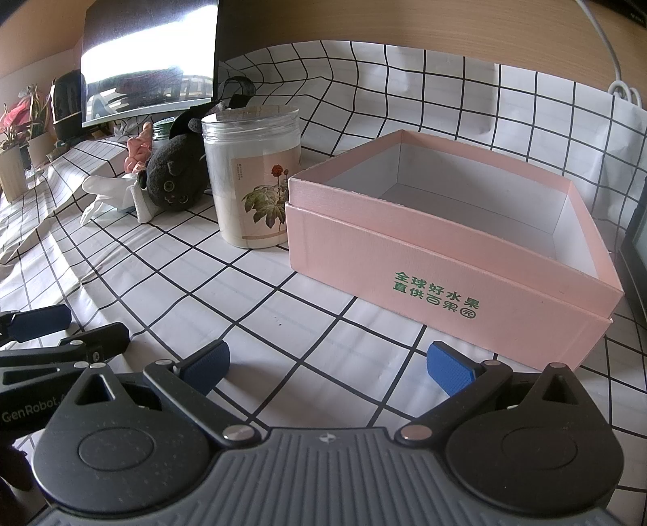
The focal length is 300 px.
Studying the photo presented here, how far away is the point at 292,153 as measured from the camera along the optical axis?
0.20 metres

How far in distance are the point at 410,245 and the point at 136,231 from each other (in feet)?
0.87

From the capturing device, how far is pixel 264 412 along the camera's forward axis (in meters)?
0.13

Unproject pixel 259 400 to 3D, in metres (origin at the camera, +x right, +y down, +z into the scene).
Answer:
(-0.032, 0.061, 0.134)

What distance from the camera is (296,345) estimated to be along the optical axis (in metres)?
0.16

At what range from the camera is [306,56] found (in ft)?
1.15

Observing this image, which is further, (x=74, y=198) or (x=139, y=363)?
(x=74, y=198)

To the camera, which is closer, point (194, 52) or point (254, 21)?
point (194, 52)

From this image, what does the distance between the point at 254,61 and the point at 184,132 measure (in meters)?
0.23

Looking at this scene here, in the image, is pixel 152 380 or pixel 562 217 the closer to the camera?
pixel 152 380

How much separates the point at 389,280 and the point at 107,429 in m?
0.15

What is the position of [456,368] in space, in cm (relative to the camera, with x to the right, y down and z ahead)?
(4.8, 3.5, 10.0)

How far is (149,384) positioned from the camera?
0.07 meters

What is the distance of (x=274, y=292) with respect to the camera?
0.20 meters

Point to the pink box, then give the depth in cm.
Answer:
[453, 259], 13.6 cm

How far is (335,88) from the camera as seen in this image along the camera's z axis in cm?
36.8

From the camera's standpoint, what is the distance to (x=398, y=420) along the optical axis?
0.12 metres

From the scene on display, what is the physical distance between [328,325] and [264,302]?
0.04 m
